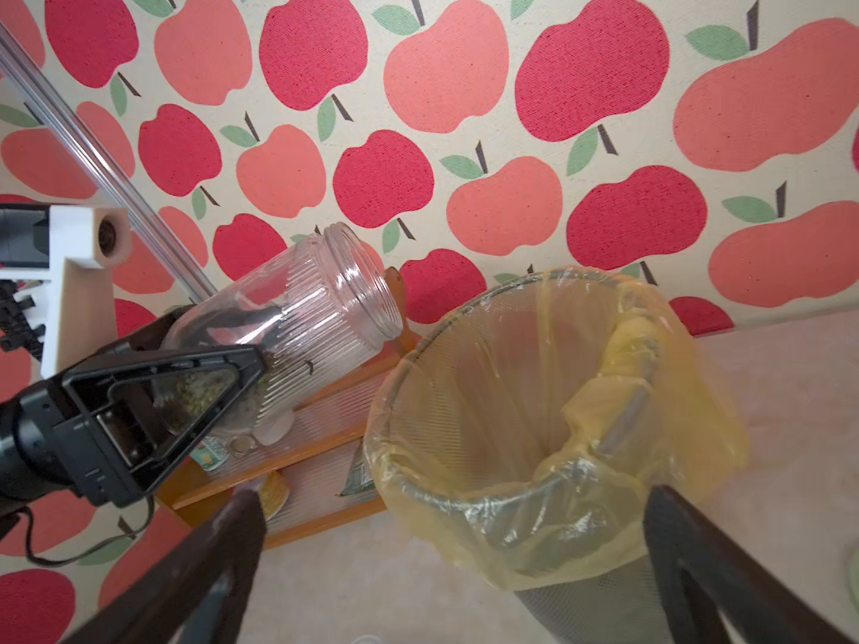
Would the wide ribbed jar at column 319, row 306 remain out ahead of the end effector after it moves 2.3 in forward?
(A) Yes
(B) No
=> (A) Yes
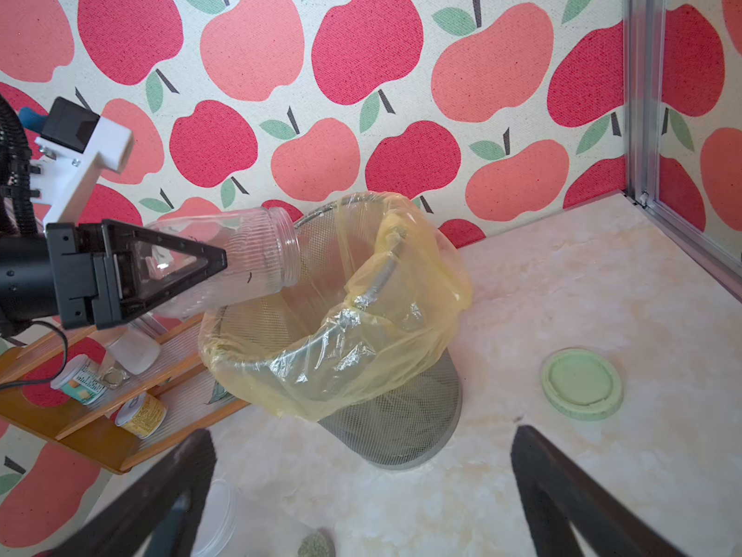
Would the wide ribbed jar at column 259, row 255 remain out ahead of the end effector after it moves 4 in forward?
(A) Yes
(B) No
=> (A) Yes
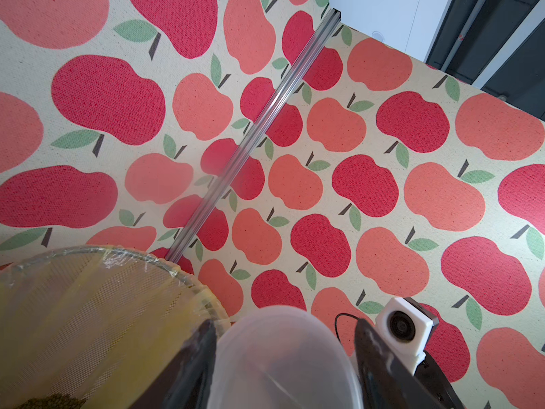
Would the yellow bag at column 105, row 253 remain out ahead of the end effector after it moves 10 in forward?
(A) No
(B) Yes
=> (A) No
